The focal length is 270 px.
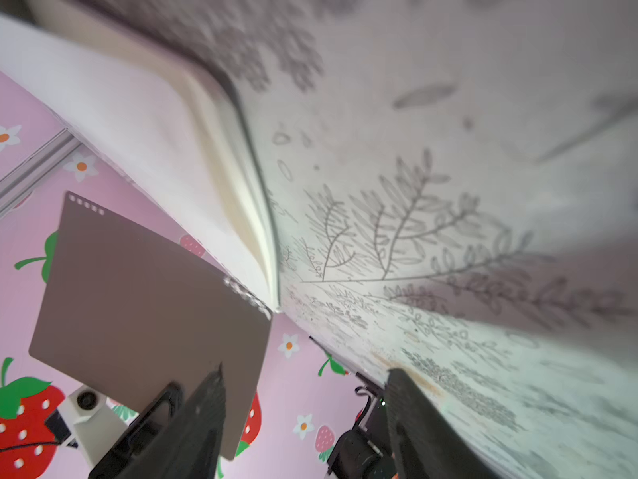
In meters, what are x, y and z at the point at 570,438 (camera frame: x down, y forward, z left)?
(0.070, 0.107, -0.095)

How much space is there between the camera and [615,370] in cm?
5.9

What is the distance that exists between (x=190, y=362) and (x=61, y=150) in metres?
0.590

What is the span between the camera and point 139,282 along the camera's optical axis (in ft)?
0.829

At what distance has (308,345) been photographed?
746 millimetres

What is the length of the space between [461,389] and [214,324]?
0.690ft

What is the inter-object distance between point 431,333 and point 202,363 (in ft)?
0.781

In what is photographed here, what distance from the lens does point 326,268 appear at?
0.412 feet

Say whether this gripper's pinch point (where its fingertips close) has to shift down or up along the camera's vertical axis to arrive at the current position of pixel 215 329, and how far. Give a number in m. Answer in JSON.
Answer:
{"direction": "down", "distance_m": 0.033}

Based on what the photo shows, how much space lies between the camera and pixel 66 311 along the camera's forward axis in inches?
10.17

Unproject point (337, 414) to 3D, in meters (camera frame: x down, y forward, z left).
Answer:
(0.467, 0.775, -0.051)

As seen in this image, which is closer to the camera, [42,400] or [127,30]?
[127,30]

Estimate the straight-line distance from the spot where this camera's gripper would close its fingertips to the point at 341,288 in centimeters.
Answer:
5.2

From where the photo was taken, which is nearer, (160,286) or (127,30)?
(127,30)

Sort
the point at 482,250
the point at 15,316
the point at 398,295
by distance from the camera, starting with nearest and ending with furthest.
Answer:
the point at 482,250 → the point at 398,295 → the point at 15,316

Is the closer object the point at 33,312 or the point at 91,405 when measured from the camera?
the point at 91,405

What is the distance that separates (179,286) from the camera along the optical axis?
0.253m

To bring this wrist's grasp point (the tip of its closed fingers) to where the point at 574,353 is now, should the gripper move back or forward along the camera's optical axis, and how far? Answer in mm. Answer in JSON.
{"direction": "back", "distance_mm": 33}

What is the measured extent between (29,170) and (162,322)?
55.9 centimetres

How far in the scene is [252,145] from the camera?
70 millimetres

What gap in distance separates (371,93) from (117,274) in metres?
0.299

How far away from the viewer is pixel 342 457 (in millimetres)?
443

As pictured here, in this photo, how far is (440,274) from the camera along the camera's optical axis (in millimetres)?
70

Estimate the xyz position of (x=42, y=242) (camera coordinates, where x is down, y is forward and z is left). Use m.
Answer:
(0.006, 0.538, 0.592)

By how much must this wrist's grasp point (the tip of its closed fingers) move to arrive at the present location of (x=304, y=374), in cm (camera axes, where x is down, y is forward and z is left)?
(29.5, 64.1, 3.8)

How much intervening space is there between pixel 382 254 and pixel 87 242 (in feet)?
0.978

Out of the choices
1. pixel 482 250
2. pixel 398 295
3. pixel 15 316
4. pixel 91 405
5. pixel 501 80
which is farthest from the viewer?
pixel 15 316
